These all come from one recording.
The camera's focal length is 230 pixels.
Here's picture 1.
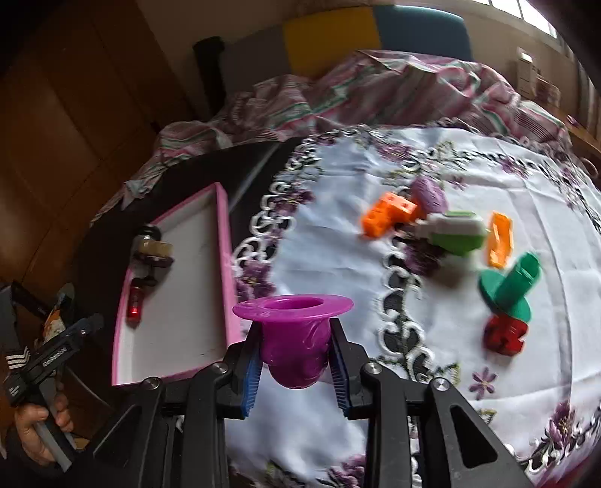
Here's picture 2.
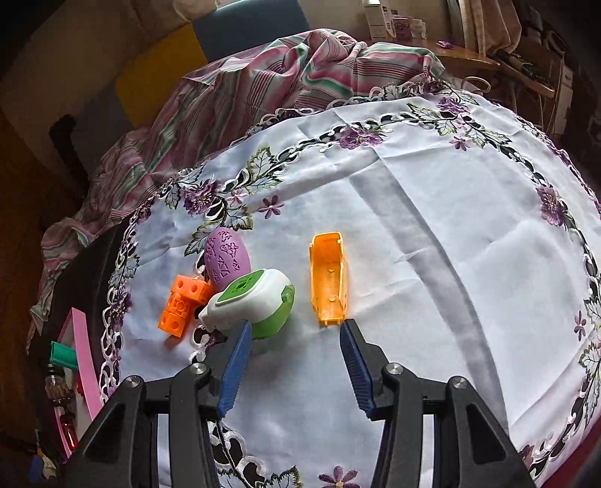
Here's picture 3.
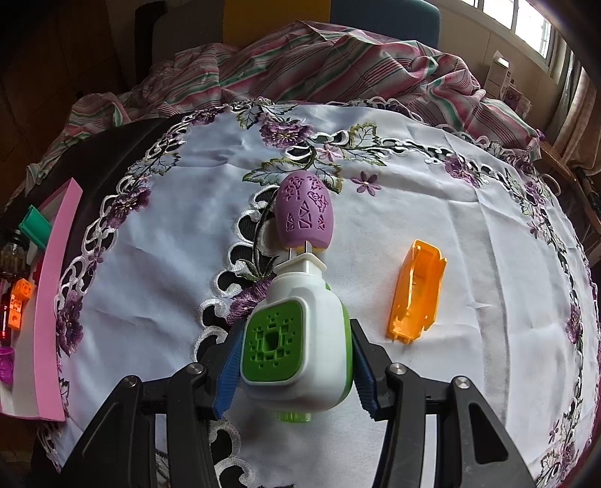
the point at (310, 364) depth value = 0.077 meters
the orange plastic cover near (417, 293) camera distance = 0.151 meters
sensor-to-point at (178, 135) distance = 0.253 meters
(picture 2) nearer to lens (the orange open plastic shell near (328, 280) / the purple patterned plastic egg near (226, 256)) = the orange open plastic shell
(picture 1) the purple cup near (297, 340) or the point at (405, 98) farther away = the point at (405, 98)
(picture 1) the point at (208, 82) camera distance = 0.883 meters
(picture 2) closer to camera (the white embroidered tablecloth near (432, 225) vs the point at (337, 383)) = the point at (337, 383)
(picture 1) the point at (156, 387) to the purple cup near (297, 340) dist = 0.061 meters
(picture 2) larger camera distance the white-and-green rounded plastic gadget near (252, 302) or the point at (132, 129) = the point at (132, 129)
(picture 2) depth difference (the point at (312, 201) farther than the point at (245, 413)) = 0.085 meters
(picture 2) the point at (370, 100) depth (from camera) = 0.308 meters
